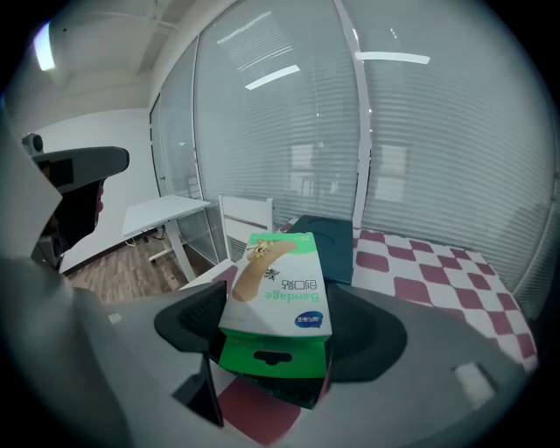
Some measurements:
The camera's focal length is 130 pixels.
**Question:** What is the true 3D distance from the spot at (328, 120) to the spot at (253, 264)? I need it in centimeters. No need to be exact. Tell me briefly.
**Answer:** Approximately 51 cm.

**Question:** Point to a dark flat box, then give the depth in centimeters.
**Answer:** (325, 239), 26 cm

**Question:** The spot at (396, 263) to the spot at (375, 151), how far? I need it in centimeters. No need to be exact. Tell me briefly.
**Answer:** Around 34 cm.

